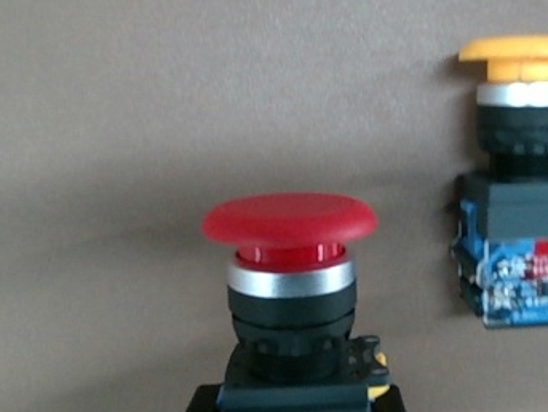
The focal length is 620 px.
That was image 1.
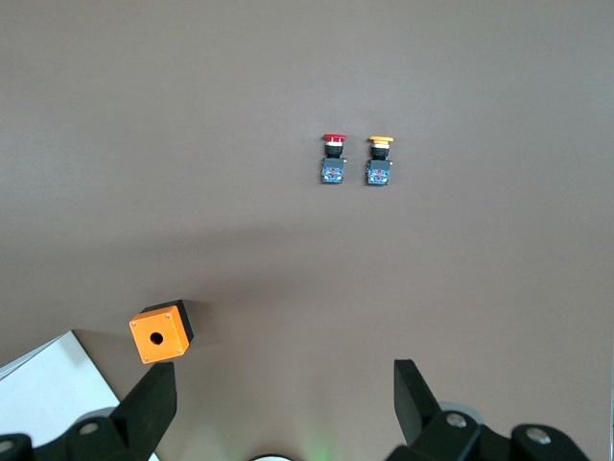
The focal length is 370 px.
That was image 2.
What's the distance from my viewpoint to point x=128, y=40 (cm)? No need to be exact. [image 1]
18 centimetres.

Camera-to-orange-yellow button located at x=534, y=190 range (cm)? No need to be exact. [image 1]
15 centimetres.

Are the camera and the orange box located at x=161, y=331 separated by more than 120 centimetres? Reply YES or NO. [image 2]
NO.

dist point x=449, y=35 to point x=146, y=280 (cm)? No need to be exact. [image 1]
11 centimetres.

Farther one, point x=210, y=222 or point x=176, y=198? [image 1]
Point x=176, y=198.

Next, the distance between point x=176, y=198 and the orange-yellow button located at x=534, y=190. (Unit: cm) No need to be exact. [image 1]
10 centimetres.

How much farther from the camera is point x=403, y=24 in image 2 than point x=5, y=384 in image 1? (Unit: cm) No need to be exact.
39 centimetres.

